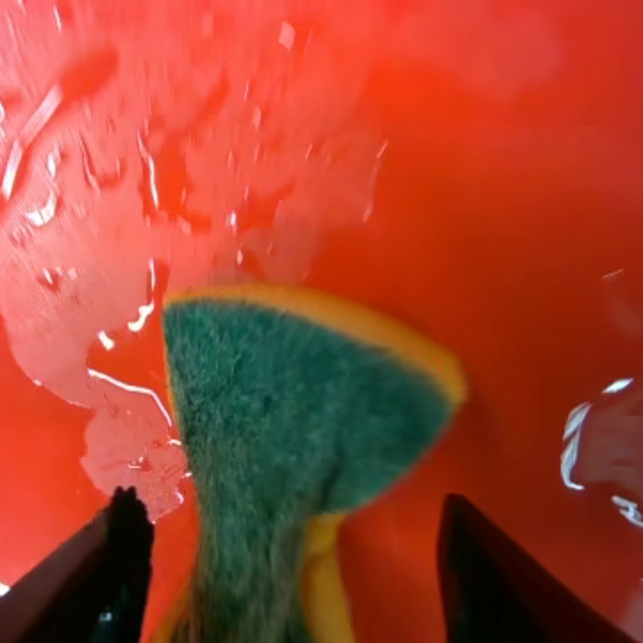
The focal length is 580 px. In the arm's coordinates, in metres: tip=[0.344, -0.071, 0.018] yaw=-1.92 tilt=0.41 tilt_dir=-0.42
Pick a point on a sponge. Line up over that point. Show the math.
Sponge: pixel (318, 393)
Spot straight below the gripper: (287, 528)
Offset right in the picture ≈ 0.005 m
Offset up in the picture ≈ 0.023 m
Picture right, in the arm's axes = (cos(yaw), sin(yaw)) = (cos(-1.92), sin(-1.92)) = (-0.342, -0.940)
Picture up, in the arm's axes = (-sin(yaw), cos(yaw)) = (0.940, -0.342)
Move = offset right * picture right + offset up * picture up = 0.005 * (-0.342, -0.940) + 0.023 * (0.940, -0.342) = (0.020, -0.013) m
New position = tip + move = (0.344, -0.071) + (0.020, -0.013) = (0.364, -0.084) m
Distance to move = sqrt(0.020^2 + (-0.013)^2) = 0.024 m
Lined up already (within 0.02 m)? 0.024 >= 0.02, so no
